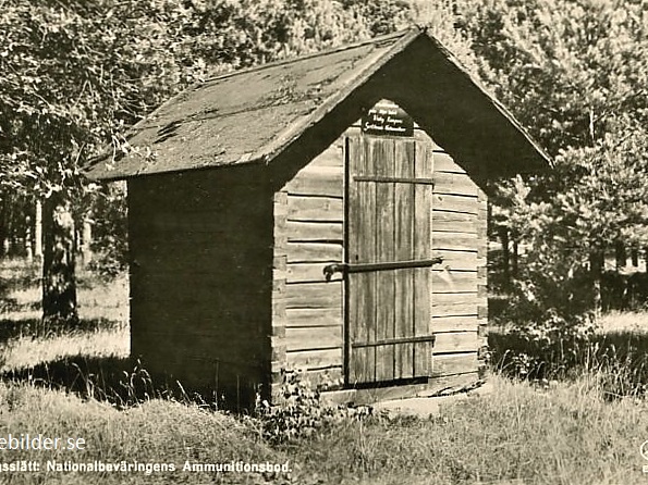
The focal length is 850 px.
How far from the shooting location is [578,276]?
21.4 metres

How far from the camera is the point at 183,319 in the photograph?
10393 millimetres

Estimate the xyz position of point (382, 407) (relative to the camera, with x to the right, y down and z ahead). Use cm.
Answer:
(66, 186, 954)

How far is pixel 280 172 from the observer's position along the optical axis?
8.98 metres

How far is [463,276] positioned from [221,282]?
3.07 metres

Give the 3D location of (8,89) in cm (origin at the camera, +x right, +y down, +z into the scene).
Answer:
(-330, -160, 883)

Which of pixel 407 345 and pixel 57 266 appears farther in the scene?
pixel 57 266

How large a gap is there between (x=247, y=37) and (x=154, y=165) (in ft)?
32.4

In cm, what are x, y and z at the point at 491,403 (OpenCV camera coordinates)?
(189, 183, 958)

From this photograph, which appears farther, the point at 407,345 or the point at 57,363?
the point at 57,363

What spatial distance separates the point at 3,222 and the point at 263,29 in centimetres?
1893

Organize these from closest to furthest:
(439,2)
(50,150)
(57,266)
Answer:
(50,150)
(57,266)
(439,2)

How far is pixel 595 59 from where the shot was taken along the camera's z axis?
19110 millimetres

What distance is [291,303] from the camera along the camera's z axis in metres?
9.04

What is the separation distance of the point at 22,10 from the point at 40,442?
4.59 meters

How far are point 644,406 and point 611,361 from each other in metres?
4.69

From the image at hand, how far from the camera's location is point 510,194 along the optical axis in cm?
2036

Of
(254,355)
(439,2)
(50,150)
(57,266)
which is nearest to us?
(254,355)

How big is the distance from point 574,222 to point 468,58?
587 centimetres

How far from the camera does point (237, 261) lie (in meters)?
9.44

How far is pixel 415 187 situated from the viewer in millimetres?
10001

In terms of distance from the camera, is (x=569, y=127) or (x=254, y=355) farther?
(x=569, y=127)

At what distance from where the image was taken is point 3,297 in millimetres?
24741
